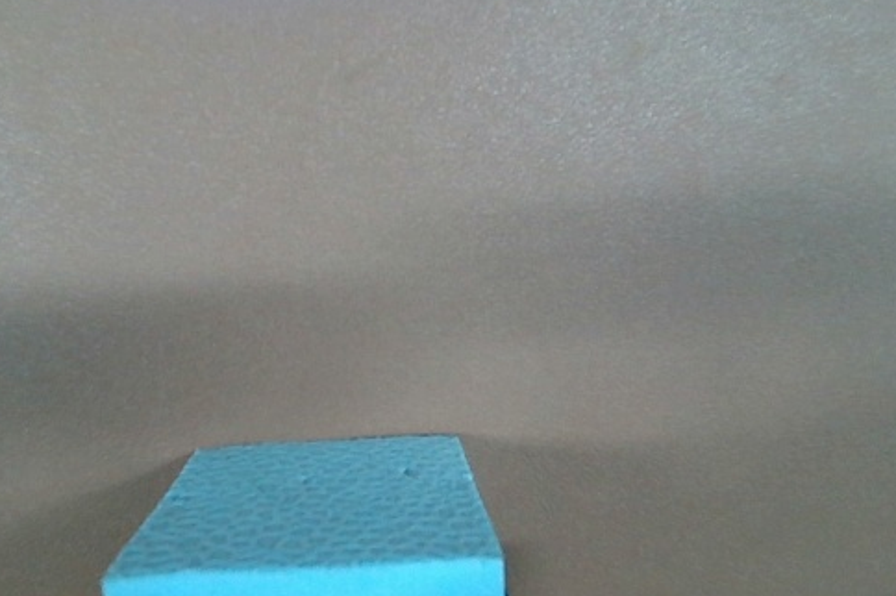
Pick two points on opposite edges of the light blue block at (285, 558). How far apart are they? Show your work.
Actual size ≈ 5.7 cm
Opposite edges: (111, 568), (499, 546)
Size in pixels = √((499 − 111)² + (568 − 546)²) = 389 px
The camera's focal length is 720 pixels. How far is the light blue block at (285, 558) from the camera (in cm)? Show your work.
Depth = focal length × actual size ÷ size in pixels = 720 × 5.7 ÷ 389 = 10.6 cm
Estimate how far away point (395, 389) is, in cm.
15.9
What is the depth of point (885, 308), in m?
0.162
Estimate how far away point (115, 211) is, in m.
0.152
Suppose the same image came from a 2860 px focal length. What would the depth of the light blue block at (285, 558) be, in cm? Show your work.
Depth = focal length × actual size ÷ size in pixels = 2860 × 5.7 ÷ 389 = 41.9 cm
